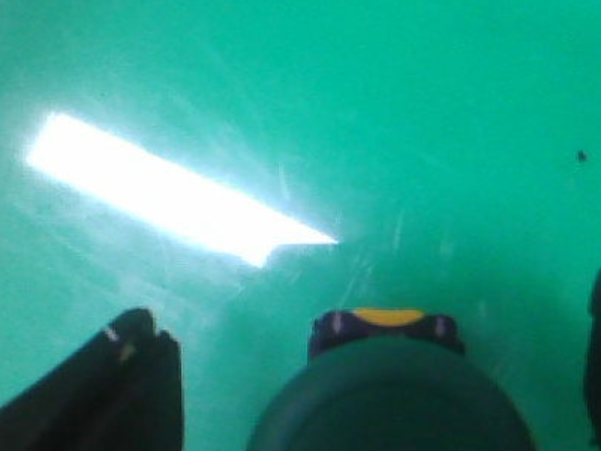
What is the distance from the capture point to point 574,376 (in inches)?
6.85

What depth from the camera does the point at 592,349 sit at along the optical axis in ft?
0.37

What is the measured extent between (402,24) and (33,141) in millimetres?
95

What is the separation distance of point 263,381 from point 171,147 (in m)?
0.06

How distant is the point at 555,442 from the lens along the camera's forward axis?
0.570 ft

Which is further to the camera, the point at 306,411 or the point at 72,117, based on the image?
the point at 72,117

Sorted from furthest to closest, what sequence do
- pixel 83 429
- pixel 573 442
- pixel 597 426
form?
pixel 573 442 > pixel 597 426 > pixel 83 429

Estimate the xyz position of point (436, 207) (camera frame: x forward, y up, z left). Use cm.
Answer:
(17.8, 0.4, -3.3)

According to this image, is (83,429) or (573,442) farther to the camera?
(573,442)

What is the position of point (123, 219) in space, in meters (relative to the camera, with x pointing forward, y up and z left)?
(0.183, 0.002, 0.042)

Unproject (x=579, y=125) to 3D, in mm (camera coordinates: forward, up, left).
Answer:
(177, 25, -69)

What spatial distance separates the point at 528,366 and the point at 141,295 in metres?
0.09

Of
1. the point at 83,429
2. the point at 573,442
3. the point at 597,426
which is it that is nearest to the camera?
the point at 83,429

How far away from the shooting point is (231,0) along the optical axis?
18.4 cm

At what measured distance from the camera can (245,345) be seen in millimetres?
180

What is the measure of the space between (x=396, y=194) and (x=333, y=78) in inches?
1.29

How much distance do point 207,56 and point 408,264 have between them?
0.235 ft

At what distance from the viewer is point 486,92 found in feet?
0.59

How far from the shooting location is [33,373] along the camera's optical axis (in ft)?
0.60

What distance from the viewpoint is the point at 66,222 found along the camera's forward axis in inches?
7.22

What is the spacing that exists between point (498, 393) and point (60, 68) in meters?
0.13

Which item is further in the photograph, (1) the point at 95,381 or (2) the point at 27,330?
(2) the point at 27,330

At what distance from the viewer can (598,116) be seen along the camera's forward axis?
0.579 feet
